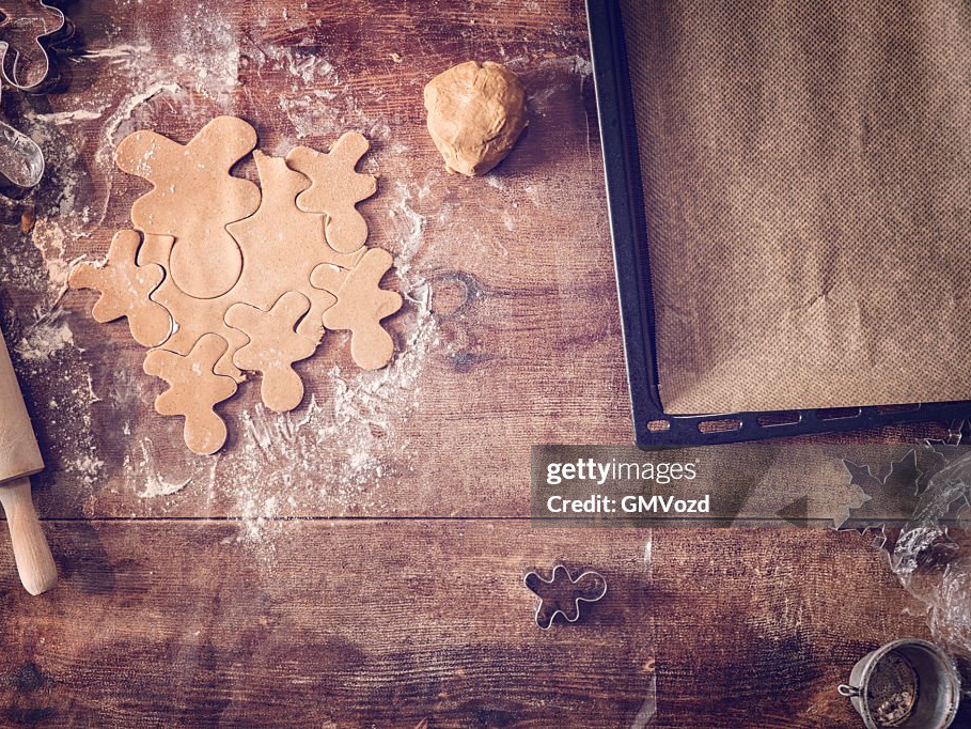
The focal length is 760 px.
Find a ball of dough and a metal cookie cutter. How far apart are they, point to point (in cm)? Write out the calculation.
Ball of dough: at (475, 115), depth ~ 50.9 cm
Metal cookie cutter: at (563, 593), depth ~ 55.3 cm
Difference in the image plane ~ 33.9 cm
Depth difference = 55.3 - 50.9 = 4.4 cm
Straight-line distance = sqrt(difference in the image plane**2 + depth difference**2) = sqrt(33.9**2 + 4.4**2) = 34.2 cm
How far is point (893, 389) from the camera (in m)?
0.486
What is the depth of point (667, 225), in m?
0.482
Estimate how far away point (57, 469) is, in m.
0.560
